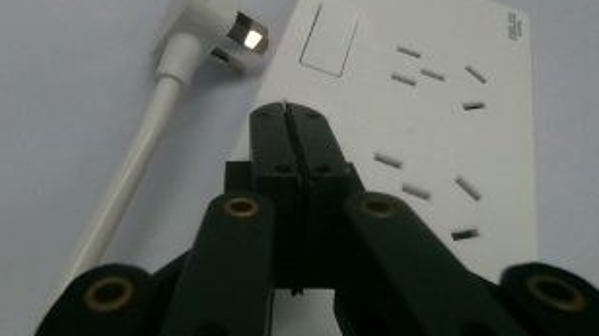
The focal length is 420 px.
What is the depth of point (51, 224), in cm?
12.4
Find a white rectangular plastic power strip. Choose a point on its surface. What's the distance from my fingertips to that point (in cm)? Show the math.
Where the fingertips would meet: at (275, 144), depth: about 11.4 cm
White rectangular plastic power strip: at (403, 55), depth: about 14.1 cm
Forward = object depth - fingertip depth = 14.1 - 11.4 = 2.7 cm
Right of the fingertips: about 4.5 cm
Down from the fingertips: about -2.8 cm
Straight-line distance = sqrt(forward^2 + right^2 + down^2) = sqrt(2.7^2 + 4.5^2 + (-2.8)^2) = 5.9 cm
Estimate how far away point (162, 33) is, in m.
0.148
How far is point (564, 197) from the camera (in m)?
0.149
